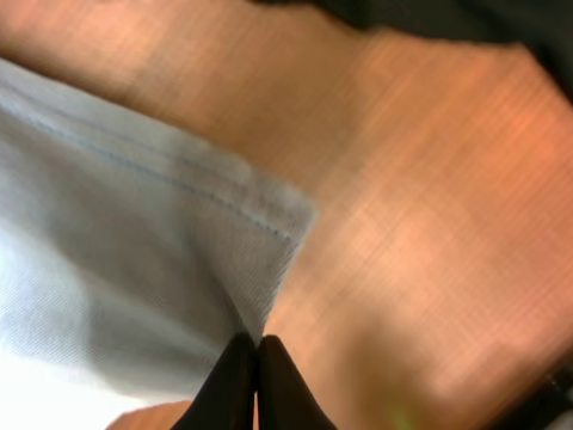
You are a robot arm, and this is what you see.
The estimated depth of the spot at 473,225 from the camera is 213 millimetres.
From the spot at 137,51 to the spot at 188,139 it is 40 millimetres.
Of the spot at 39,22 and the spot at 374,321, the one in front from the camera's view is the spot at 39,22.
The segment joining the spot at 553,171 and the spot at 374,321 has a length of 122 millimetres.
